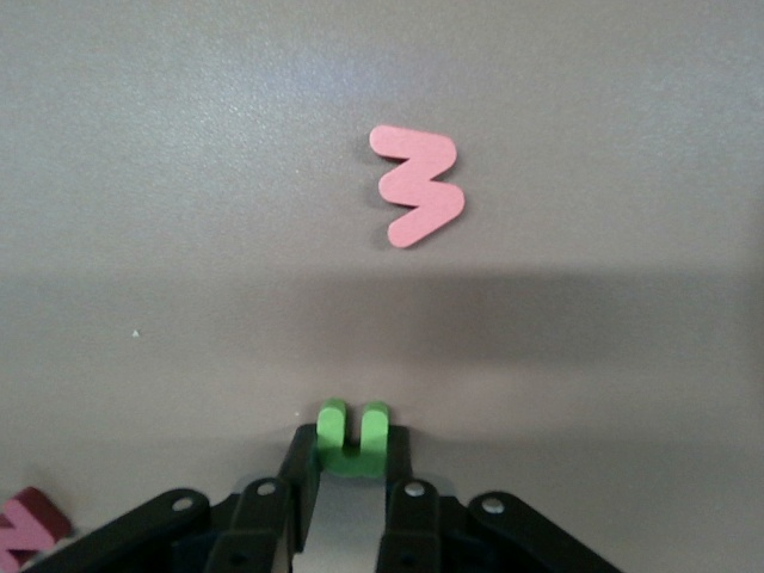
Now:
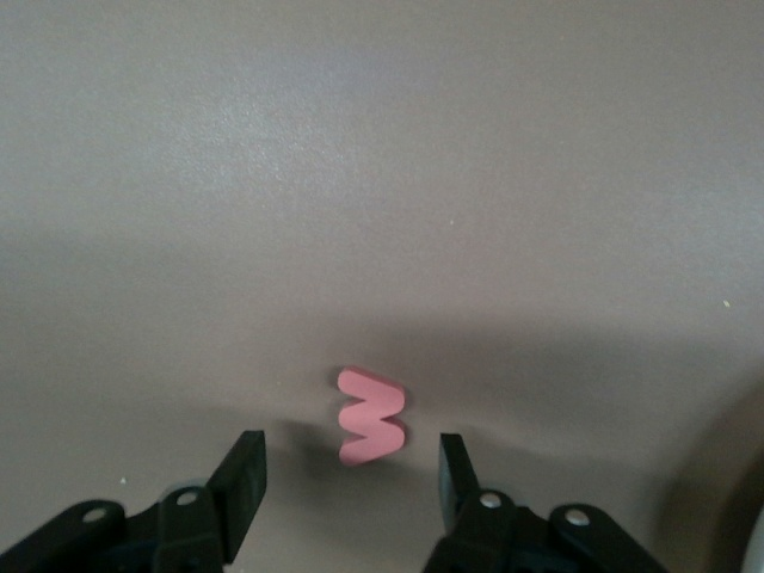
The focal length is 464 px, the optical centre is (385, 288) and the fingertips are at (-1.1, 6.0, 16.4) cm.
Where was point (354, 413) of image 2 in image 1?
[396, 179]
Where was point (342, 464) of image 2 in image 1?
[392, 245]
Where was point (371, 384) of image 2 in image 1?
[412, 137]
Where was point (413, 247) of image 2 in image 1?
out of view
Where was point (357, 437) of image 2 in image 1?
[406, 209]
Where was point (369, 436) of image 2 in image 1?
[420, 204]
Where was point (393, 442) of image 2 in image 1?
[450, 207]
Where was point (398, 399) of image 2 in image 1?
[447, 150]
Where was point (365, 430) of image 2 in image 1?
[414, 197]
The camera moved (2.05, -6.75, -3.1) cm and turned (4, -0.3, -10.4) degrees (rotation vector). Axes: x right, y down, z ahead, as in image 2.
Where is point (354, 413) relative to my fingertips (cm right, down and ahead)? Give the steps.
Match in image 1: (396, 179)
Lens distortion: small
Without the rotation = (396, 179) rotated by (-4, 0.3, 10.4) degrees = (415, 216)
Shift in y = 216 − 413 = -197 px
Pixels from centre = 216 − 288 = -72 px
Depth = (focal length × move down − pixels from centre × move ahead) / shift = (464 × (-6.75) − (-72) × (-3.1)) / (-197) = (-3132 − 223.2) / (-197) = -3355.2 / (-197) = 17.0 cm
Right of the camera = (x − centre x) × depth / focal length = (354 − 385) × 17.0 / 464 = -1.1 cm
Down from the camera = (y − centre y) × depth / focal length = (413 − 288) × 17.0 / 464 = 4.6 cm
Offset = (right, down, depth) − fingertips = (-1.1, 4.6, 17.0) − (-1.1, 6.0, 16.4) = (0.0, -1.4, 0.6) cm
Between the fingers? maybe
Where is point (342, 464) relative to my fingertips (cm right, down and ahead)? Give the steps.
Match in image 1: (392, 245)
Lens distortion: small
Without the rotation = (392, 245) rotated by (-4, 0.3, 10.4) degrees = (399, 280)
Shift in y = 280 − 464 = -184 px
Pixels from centre = 280 − 288 = -8 px
Depth = (focal length × move down − pixels from centre × move ahead) / shift = (464 × (-6.75) − (-8) × (-3.1)) / (-184) = (-3132 − 24.8) / (-184) = -3156.8 / (-184) = 17.2 cm
Right of the camera = (x − centre x) × depth / focal length = (342 − 385) × 17.2 / 464 = -1.6 cm
Down from the camera = (y − centre y) × depth / focal length = (464 − 288) × 17.2 / 464 = 6.5 cm
Offset = (right, down, depth) − fingertips = (-1.6, 6.5, 17.2) − (-1.1, 6.0, 16.4) = (-0.5, 0.5, 0.8) cm
Between the fingers? maybe
